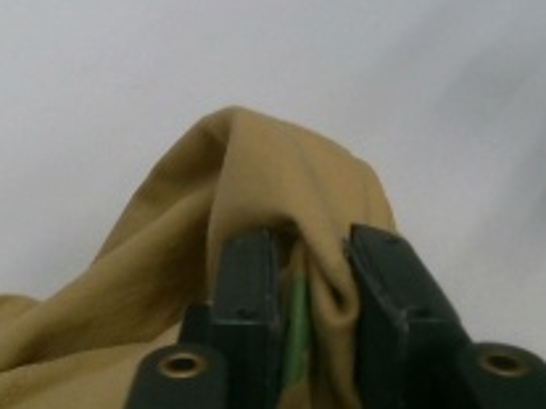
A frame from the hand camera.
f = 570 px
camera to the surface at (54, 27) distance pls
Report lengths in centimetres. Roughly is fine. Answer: 31 cm
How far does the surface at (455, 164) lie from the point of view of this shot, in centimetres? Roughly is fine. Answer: 28 cm
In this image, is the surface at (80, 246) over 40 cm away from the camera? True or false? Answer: False
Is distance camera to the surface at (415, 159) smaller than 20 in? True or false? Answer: True
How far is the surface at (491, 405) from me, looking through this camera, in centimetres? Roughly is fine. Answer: 6 cm
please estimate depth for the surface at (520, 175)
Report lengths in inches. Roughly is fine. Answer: 11 in
